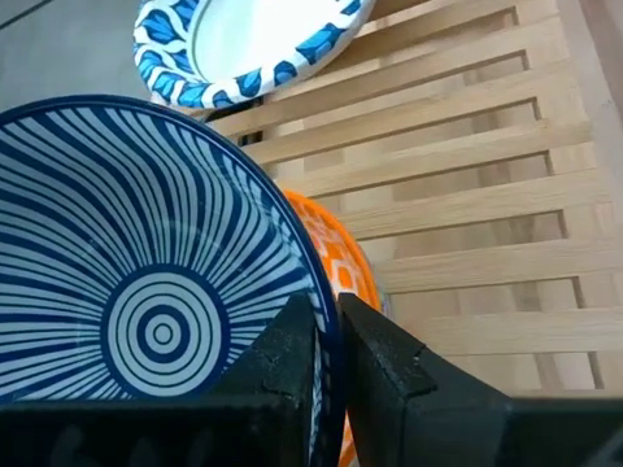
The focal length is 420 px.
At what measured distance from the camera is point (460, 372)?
6.7 centimetres

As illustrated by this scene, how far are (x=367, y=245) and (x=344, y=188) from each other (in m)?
0.031

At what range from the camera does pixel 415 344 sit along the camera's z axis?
3.03 inches

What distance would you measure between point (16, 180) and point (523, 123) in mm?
196

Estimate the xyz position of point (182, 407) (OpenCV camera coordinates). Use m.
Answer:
(-0.011, 0.014, 0.034)

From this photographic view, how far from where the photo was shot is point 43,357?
0.481ft

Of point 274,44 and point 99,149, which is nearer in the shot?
point 99,149

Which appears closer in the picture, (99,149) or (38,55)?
(99,149)

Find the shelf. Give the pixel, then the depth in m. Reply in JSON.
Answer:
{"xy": [491, 195], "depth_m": 0.177}

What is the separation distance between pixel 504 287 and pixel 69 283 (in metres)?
0.163

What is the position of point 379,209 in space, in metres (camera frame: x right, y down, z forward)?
(0.031, -0.011, 0.195)

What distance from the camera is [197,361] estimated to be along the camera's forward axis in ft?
0.487

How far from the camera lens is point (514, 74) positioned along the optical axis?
19.1cm

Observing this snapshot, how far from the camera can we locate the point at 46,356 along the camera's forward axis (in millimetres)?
147

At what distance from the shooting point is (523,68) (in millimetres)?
193

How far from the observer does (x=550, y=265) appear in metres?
0.160

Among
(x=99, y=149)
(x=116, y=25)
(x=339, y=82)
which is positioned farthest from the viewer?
(x=116, y=25)
